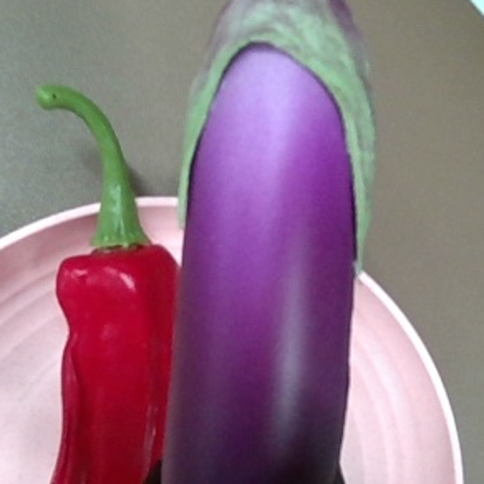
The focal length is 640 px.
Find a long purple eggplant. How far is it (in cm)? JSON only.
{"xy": [275, 188], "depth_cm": 10.9}
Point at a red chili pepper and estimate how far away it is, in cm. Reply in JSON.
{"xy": [113, 289], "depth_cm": 18.3}
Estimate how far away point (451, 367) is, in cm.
25.6
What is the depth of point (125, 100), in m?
0.23
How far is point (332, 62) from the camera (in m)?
0.11
